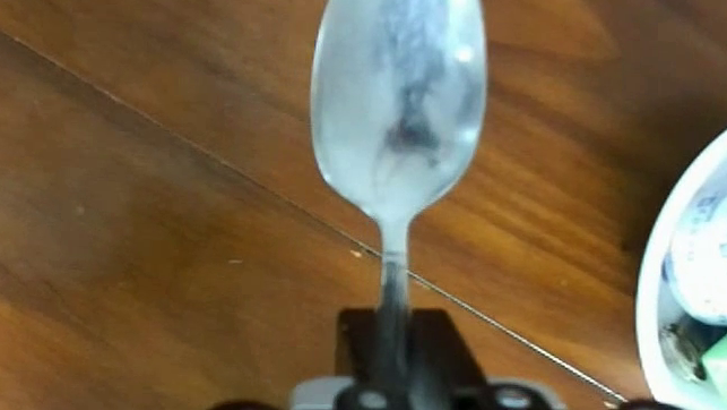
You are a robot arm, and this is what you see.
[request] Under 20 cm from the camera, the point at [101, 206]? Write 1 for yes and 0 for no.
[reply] 0
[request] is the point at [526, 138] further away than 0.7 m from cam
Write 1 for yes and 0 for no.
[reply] 0
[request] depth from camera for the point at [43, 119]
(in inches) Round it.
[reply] About 10 in.
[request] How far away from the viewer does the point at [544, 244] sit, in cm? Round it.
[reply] About 32 cm.
